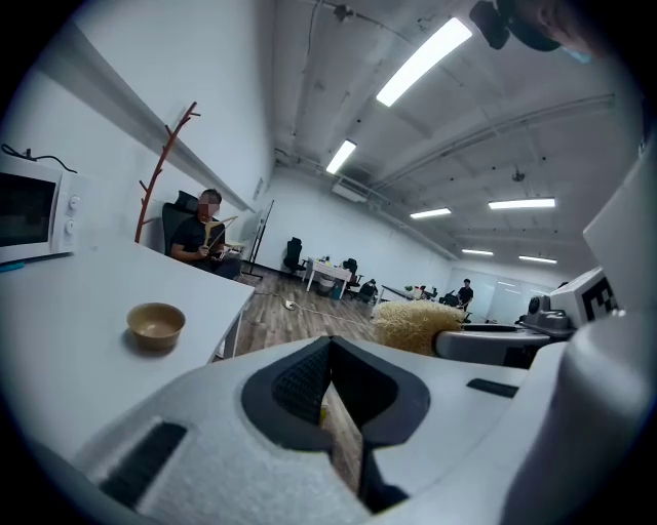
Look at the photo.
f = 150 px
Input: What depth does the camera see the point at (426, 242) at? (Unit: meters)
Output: 5.273 meters.
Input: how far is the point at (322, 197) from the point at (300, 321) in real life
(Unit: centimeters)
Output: About 344.7 centimeters apart.
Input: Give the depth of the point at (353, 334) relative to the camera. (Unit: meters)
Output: 2.156 meters, roughly.
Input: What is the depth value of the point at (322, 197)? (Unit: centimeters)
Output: I'd estimate 421.8 centimeters.
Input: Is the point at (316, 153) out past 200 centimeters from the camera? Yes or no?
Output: yes
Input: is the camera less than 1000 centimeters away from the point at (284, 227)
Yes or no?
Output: yes
